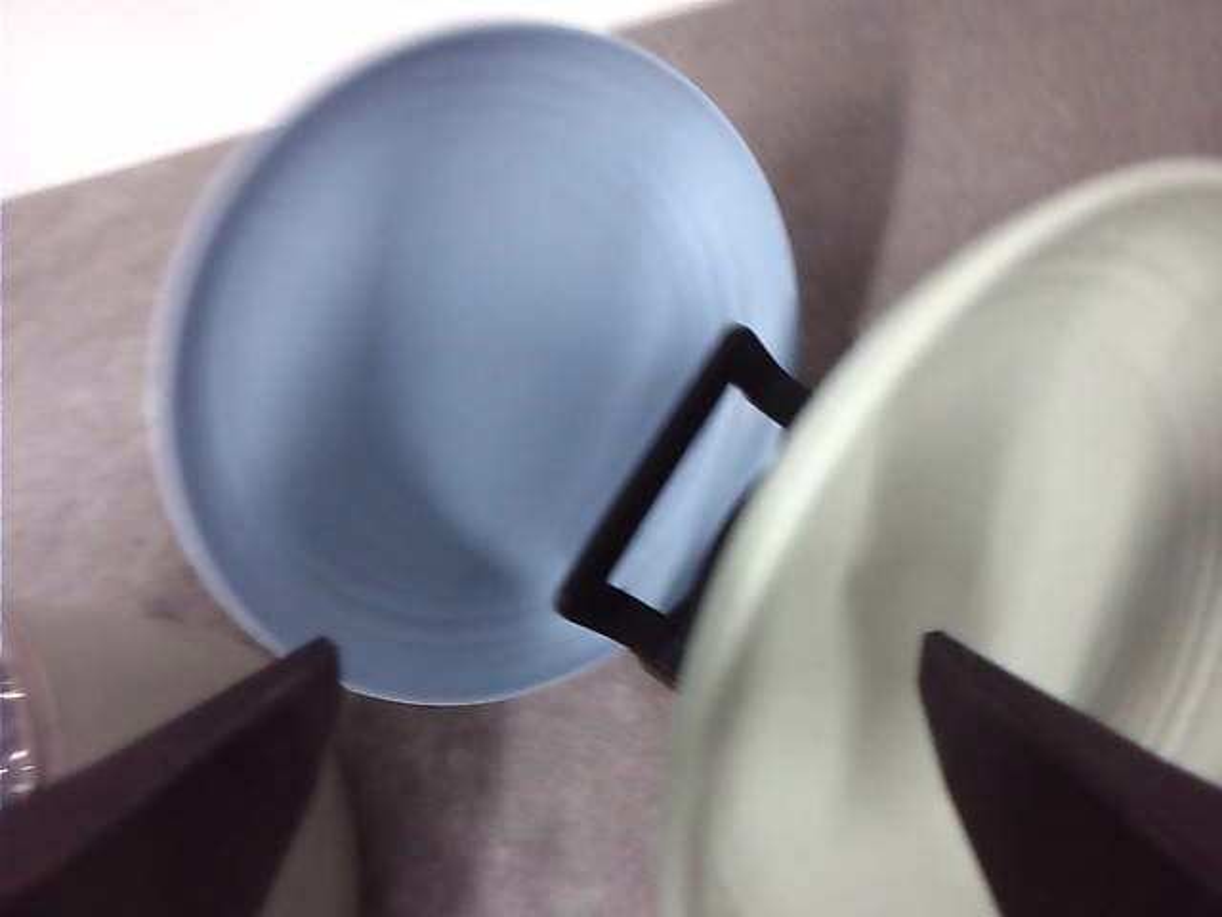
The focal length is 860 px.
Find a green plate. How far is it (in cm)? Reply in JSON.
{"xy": [976, 535], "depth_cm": 17.1}
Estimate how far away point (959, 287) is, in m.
0.132
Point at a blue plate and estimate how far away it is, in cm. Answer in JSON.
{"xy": [478, 365], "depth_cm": 26.8}
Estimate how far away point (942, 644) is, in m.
0.109
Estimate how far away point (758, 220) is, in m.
0.280
